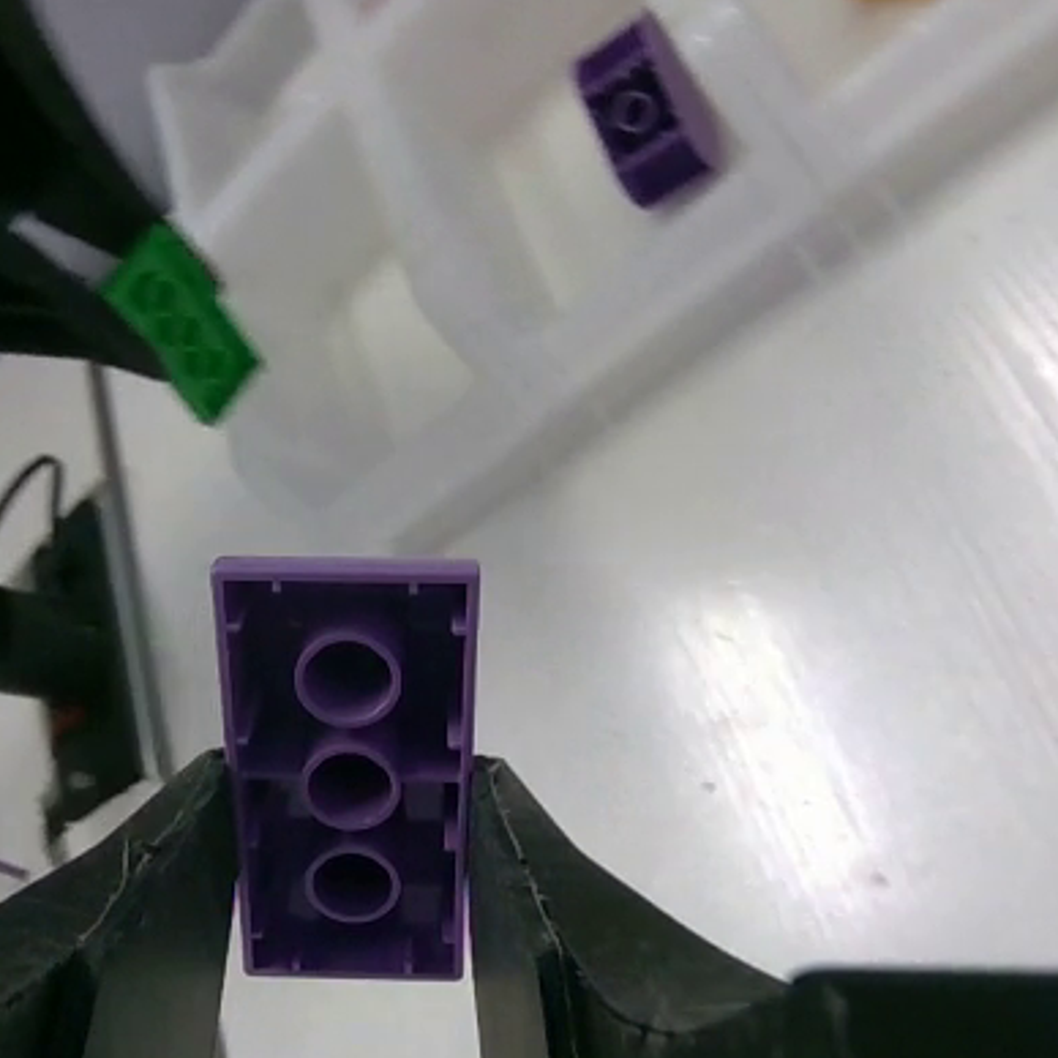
the green lego brick at (159, 290) width, estimated	2.6 centimetres
range to the purple lego at (347, 658)	13.4 centimetres
3D dist the green lego brick at (159, 290) to the purple lego at (347, 658)	25.1 centimetres
the green lego brick at (159, 290) longest visible dimension	5.8 centimetres
the purple lego at (347, 658) - width	3.0 centimetres
